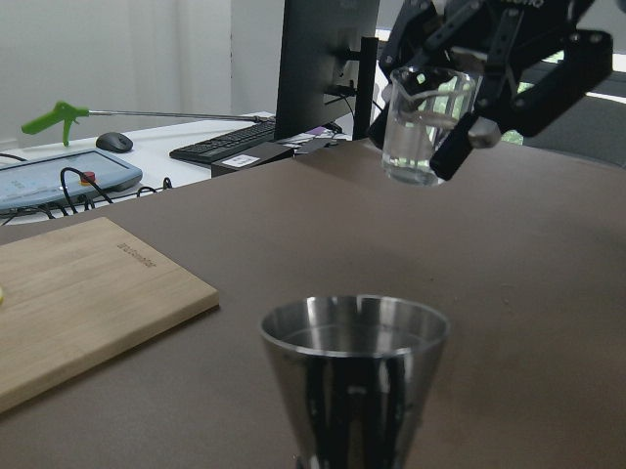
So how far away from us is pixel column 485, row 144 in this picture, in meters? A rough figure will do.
About 0.26 m.
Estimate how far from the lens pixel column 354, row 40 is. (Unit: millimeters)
About 1132 mm.
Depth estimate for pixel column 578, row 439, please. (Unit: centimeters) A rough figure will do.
About 35 cm.
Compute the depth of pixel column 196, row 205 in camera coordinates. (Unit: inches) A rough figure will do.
About 27 in.
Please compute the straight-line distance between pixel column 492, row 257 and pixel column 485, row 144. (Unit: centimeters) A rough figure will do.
About 39 cm.
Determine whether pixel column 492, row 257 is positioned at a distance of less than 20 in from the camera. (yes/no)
No.
